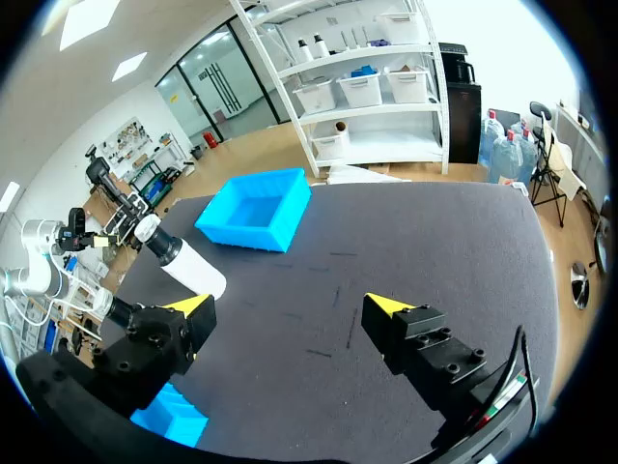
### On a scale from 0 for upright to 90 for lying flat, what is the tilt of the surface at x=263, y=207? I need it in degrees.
89

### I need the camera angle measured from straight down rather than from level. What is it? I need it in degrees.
44

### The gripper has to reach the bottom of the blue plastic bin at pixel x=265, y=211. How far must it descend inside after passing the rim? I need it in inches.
3

